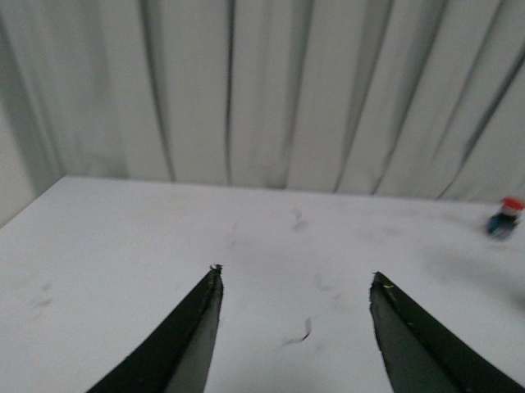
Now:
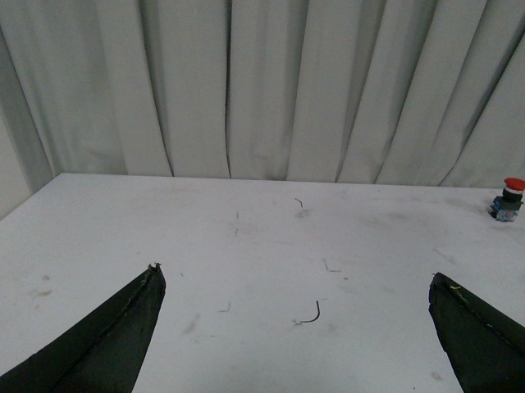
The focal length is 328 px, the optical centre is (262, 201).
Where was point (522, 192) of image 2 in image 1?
[519, 212]
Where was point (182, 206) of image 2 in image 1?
[181, 215]
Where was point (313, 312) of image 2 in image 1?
[303, 330]
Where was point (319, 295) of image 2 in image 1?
[310, 314]
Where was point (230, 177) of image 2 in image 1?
[229, 184]
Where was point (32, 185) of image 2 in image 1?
[35, 189]
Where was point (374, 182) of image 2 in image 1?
[373, 193]
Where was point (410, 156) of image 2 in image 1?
[409, 171]
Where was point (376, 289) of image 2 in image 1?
[366, 309]
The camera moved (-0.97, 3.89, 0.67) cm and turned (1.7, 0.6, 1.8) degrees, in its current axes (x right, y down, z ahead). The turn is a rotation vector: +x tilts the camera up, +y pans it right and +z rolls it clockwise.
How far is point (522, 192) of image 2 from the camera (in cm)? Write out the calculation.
Match in image 1: (519, 212)
Lens distortion: small
With the camera's turn undone = (519, 212) rotated by (-1.7, -0.6, -1.8) degrees = (514, 214)
Disparity in y = 214 − 192 = 22 px
Pixels from centre = 214 − 201 = 13 px
Depth = (focal length × move down − pixels from centre × move ahead) ÷ disparity = (328 × 3.89 − 13 × 0.67) ÷ 22 = (1275.92 − 8.71) ÷ 22 = 1267.21 ÷ 22 = 57.6 cm
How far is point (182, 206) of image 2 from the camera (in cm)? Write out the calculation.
Match in image 1: (181, 215)
Lens distortion: small
With the camera's turn undone = (181, 215) rotated by (-1.7, -0.6, -1.8) degrees = (178, 227)
Disparity in y = 227 − 206 = 21 px
Pixels from centre = 227 − 201 = 26 px
Depth = (focal length × move down − pixels from centre × move ahead) ÷ disparity = (328 × 3.89 − 26 × 0.67) ÷ 21 = (1275.92 − 17.42) ÷ 21 = 1258.5 ÷ 21 = 59.9 cm
